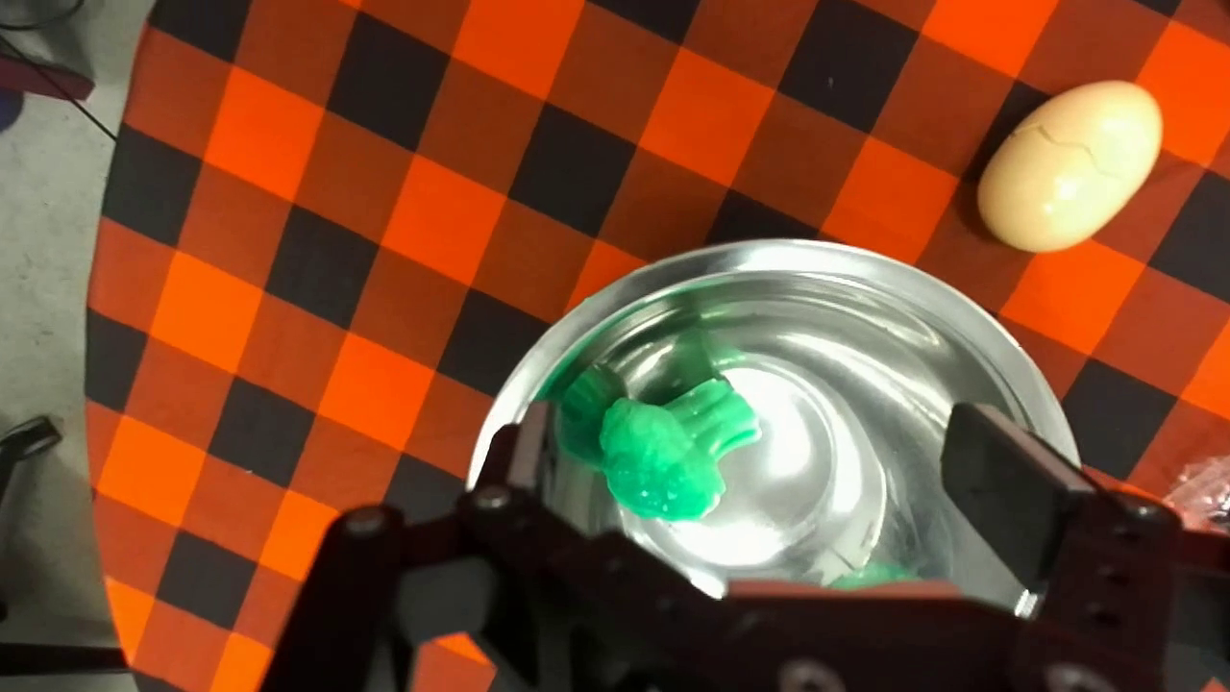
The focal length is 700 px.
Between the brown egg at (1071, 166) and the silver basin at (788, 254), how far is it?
112 mm
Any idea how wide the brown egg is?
46 mm
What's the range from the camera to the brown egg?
239 mm
